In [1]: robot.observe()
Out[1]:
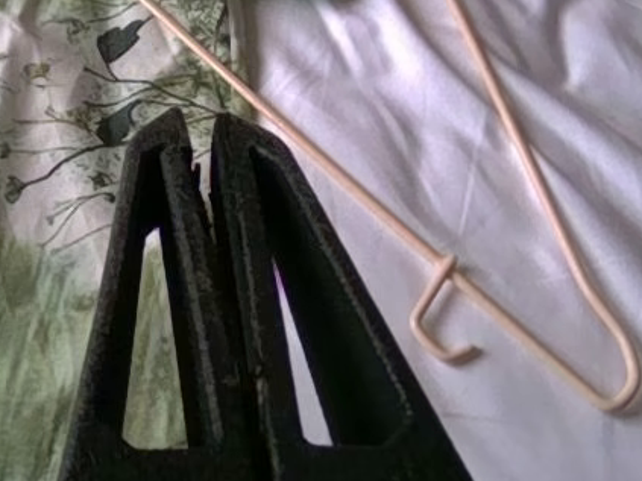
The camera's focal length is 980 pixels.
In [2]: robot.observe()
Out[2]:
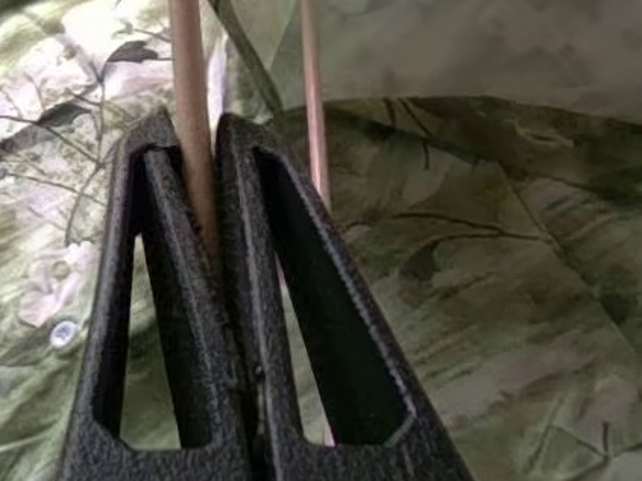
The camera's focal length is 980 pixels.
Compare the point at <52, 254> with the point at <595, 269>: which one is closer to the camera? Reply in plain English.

Weighing the point at <52, 254> against the point at <595, 269> for camera distance, the nearer is the point at <595, 269>.

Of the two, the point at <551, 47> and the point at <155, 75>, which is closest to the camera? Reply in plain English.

Of the point at <551, 47> and the point at <155, 75>, the lower depth value goes to the point at <551, 47>.

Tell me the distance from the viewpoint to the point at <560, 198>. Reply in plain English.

The point at <560, 198> sits 35.3 cm from the camera.

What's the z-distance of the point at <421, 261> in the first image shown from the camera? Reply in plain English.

The range from the camera to the point at <421, 261> in the first image shown is 34.8 cm.

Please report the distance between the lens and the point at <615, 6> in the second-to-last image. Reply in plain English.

From where the picture was taken, the point at <615, 6> in the second-to-last image is about 43.1 cm away.

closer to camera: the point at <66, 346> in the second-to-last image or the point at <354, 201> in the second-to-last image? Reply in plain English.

For the point at <66, 346> in the second-to-last image versus the point at <354, 201> in the second-to-last image, closer to the camera is the point at <66, 346> in the second-to-last image.

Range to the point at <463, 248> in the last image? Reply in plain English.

The point at <463, 248> in the last image lies at roughly 35.0 cm from the camera.

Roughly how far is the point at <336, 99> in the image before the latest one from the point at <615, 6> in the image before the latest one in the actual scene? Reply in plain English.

The segment joining the point at <336, 99> in the image before the latest one and the point at <615, 6> in the image before the latest one has a length of 13.3 cm.

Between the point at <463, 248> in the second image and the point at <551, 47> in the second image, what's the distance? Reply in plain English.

The 3D distance between the point at <463, 248> in the second image and the point at <551, 47> in the second image comes to 7.2 cm.

